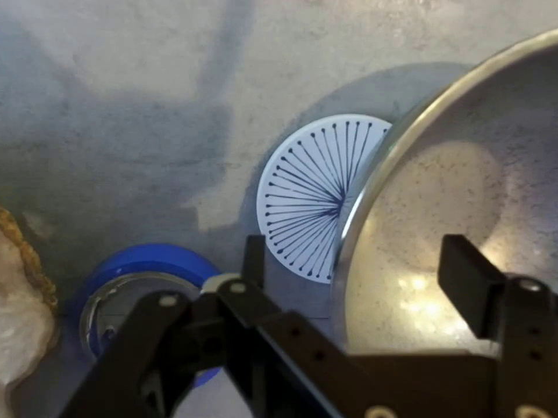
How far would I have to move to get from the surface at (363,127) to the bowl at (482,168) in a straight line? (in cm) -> ~7.9 centimetres
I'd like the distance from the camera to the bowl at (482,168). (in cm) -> ~25.4 centimetres
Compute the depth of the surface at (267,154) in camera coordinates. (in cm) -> ~24.3 centimetres
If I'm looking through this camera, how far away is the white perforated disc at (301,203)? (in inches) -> ~9.7 inches
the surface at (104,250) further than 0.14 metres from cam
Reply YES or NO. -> YES
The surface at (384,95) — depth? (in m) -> ~0.236 metres
